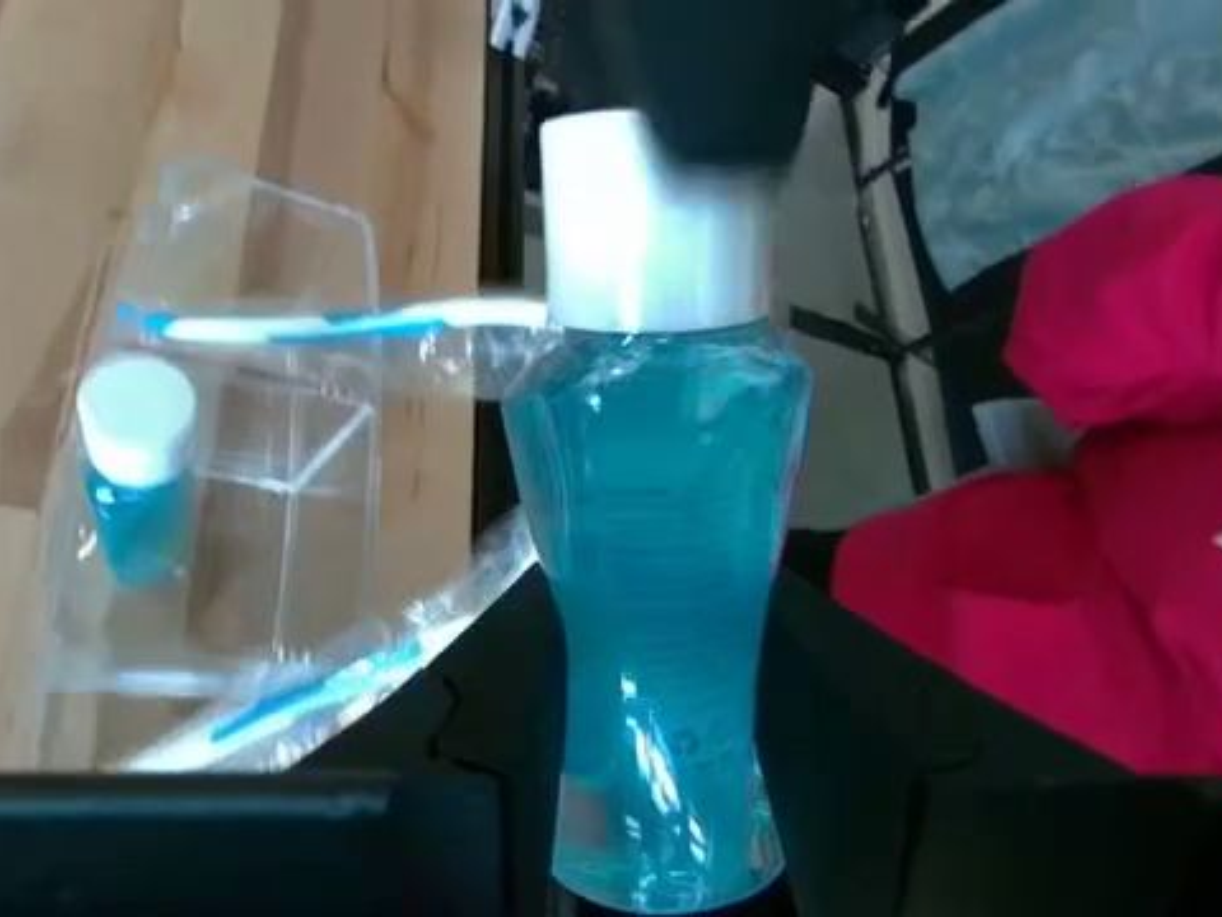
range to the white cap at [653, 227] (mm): 76
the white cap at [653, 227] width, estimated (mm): 22
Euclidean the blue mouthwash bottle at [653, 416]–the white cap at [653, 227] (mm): 18
